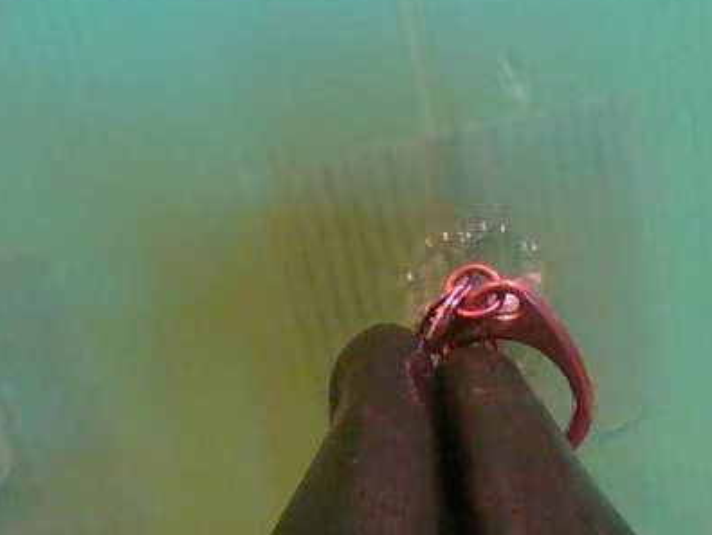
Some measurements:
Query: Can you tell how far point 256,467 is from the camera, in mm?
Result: I'd say 116 mm.
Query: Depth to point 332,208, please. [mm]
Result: The depth is 107 mm.
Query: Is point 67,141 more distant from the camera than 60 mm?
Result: yes
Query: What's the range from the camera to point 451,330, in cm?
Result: That's 11.0 cm.
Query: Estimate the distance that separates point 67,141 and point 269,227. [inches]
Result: Close to 1.2 in.
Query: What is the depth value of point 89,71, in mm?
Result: It's roughly 102 mm from the lens.
